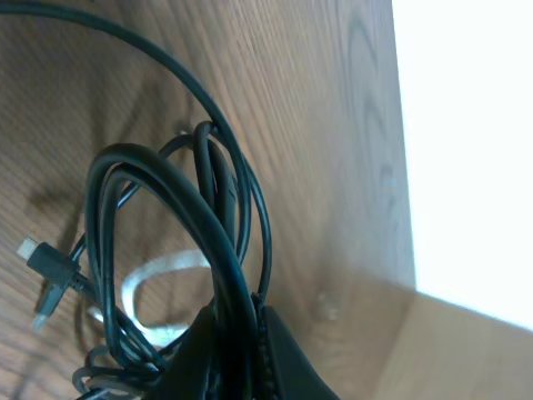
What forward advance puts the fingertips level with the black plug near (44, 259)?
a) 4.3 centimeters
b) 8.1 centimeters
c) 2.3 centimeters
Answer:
b
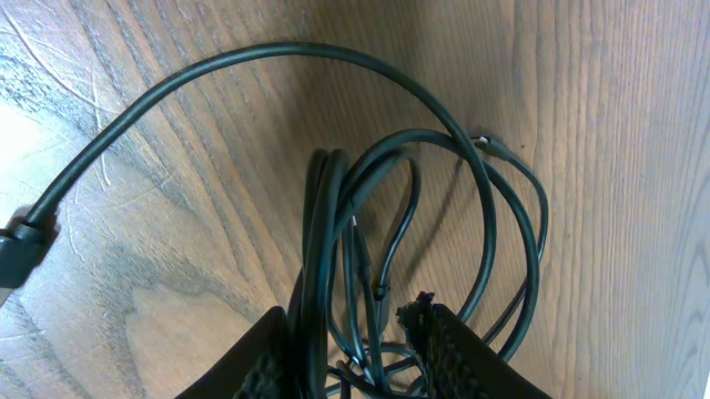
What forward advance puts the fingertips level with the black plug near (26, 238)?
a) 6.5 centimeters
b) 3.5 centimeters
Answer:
b
